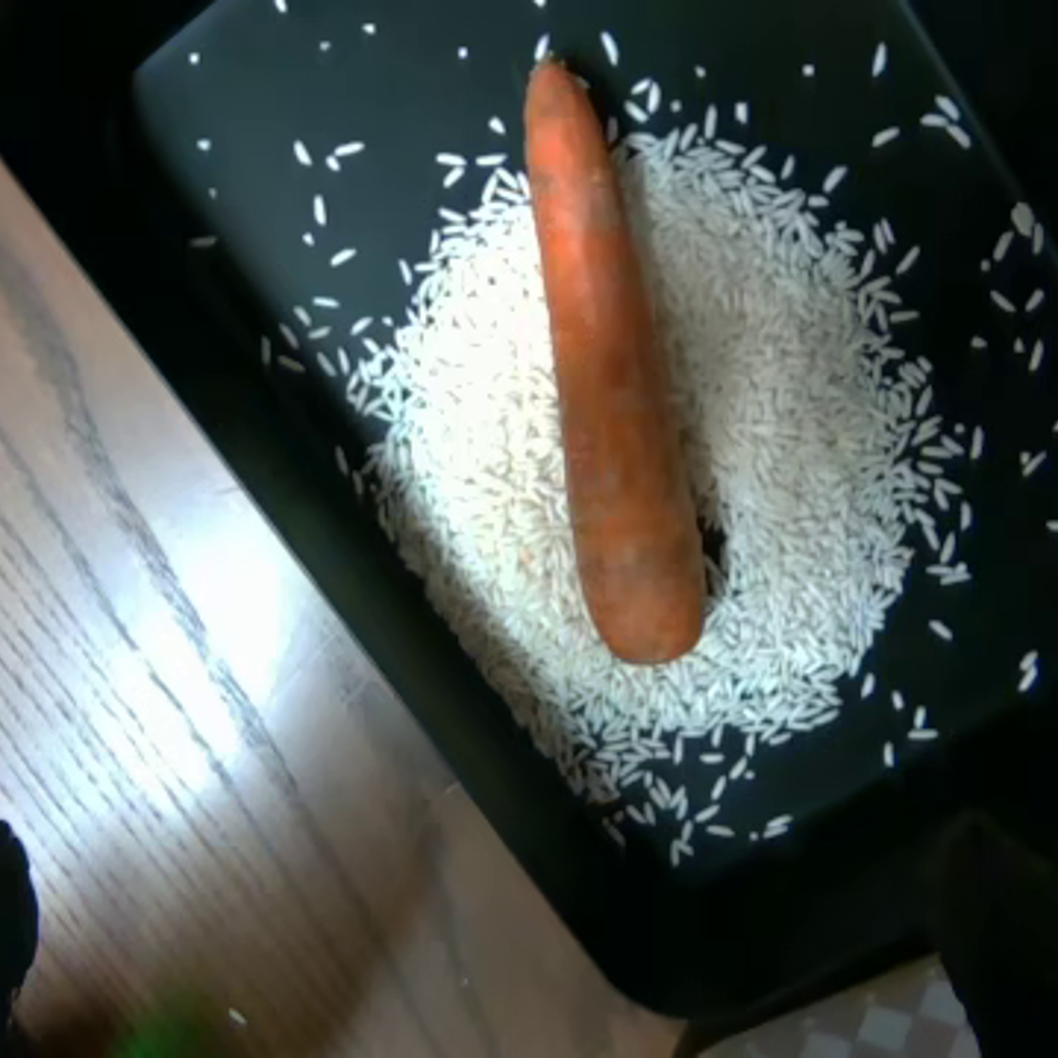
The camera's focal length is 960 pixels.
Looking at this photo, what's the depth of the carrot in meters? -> Roughly 0.206 metres
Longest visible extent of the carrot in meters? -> Roughly 0.127 metres
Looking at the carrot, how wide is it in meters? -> Roughly 0.023 metres
